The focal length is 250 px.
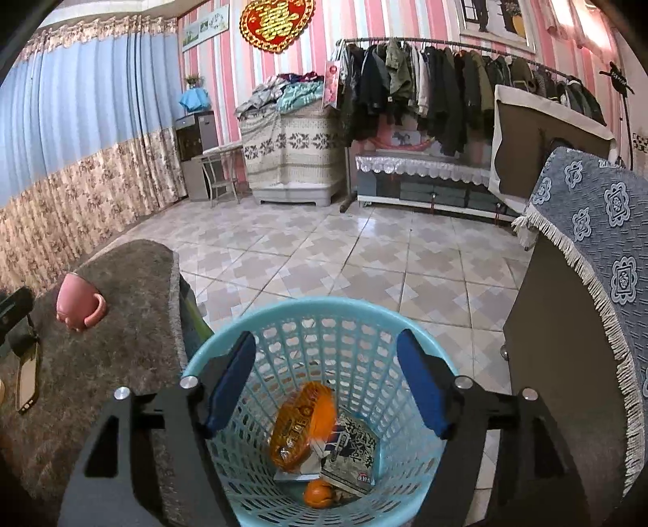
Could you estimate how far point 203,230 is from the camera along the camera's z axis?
179.1 centimetres

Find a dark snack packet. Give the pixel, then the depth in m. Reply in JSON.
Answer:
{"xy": [352, 454], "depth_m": 0.267}

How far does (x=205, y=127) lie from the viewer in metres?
2.203

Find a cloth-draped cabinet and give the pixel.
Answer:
(587,251)

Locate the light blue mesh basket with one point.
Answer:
(324, 312)

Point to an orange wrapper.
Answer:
(298, 430)

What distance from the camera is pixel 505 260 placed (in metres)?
1.169

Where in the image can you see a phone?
(28,377)

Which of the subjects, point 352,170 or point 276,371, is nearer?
point 276,371

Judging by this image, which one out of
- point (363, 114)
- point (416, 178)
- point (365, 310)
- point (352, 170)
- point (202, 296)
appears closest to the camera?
point (365, 310)

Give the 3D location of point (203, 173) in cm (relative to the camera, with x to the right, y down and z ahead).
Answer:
(-133.6, -100.4, 236.3)

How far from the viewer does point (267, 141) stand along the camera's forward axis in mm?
1769

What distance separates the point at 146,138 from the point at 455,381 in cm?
309.3

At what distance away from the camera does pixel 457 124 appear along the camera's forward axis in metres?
1.222

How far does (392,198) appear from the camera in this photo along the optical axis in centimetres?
179.2

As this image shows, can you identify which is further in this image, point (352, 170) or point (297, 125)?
point (352, 170)

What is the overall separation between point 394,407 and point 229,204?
94.10 inches

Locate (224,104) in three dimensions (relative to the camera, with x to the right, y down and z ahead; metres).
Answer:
(-1.104, -1.762, 2.152)

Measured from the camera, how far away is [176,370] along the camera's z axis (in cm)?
21.2

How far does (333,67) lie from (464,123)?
946 mm

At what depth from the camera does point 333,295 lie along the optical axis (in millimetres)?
1055

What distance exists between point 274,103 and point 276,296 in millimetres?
1468
